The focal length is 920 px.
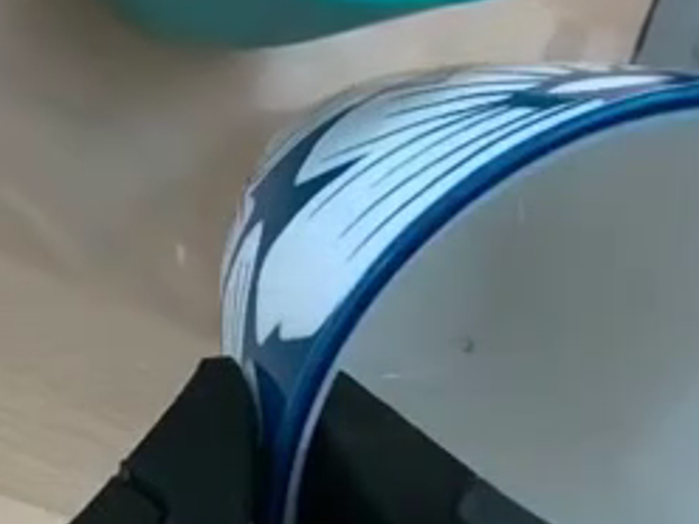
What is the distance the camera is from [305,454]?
86 millimetres

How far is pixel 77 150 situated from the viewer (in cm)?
22.6

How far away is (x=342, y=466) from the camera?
0.260ft

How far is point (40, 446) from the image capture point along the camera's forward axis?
0.220 m

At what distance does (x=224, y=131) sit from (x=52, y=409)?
3.35 inches

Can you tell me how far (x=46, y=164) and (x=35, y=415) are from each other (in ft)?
0.207

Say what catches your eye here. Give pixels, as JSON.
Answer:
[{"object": "pale grey-white mug", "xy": [683, 404]}]

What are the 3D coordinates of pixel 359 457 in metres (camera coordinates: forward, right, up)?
(0.080, 0.000, -0.017)

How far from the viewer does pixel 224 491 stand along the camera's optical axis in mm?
71

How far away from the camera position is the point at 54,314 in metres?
0.223

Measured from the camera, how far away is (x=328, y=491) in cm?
8.1

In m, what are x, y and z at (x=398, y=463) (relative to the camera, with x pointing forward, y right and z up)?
(0.080, 0.004, -0.017)

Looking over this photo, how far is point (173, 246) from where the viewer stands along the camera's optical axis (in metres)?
0.236
